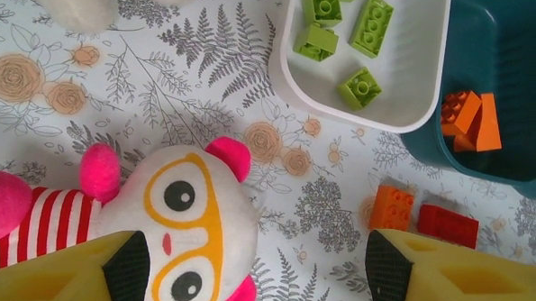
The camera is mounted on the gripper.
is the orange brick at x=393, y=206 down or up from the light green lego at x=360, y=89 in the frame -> down
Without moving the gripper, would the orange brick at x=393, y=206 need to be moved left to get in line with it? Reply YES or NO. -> YES
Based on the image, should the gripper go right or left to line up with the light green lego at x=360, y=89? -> right
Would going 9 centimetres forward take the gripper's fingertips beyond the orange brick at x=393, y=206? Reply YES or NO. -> NO
